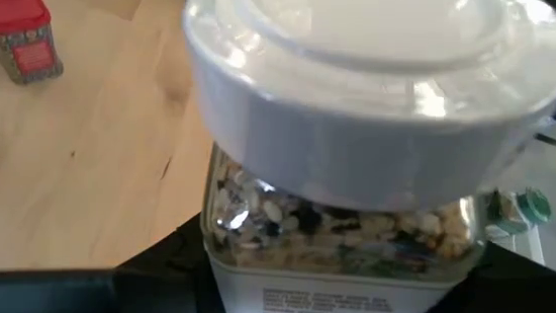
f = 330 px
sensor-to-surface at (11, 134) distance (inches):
12.1
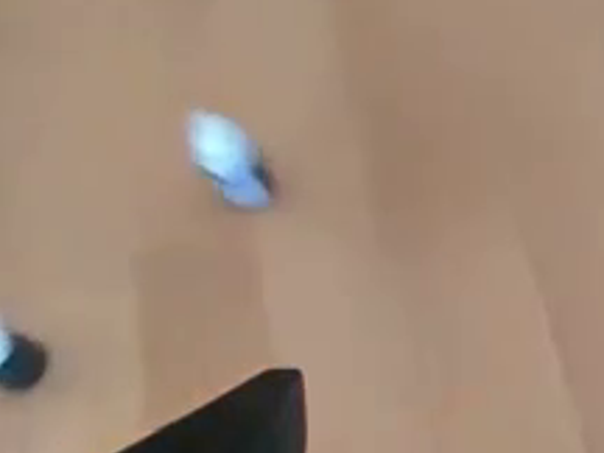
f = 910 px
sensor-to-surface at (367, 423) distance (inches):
12.1
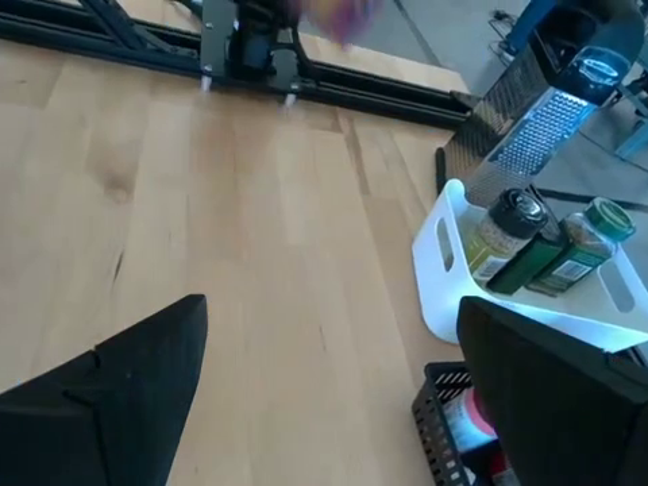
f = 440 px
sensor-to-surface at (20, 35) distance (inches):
17.8
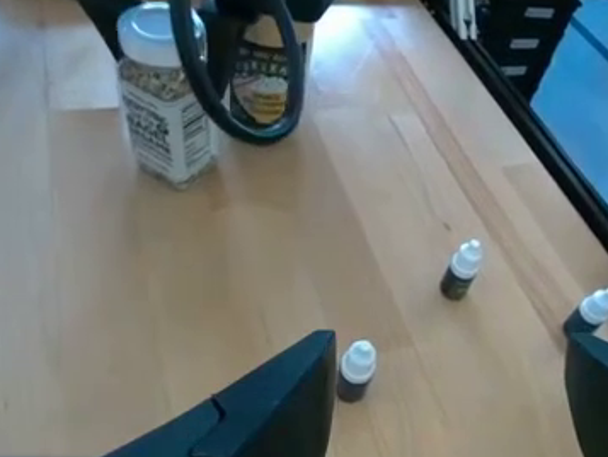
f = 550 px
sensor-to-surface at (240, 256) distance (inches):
14.3
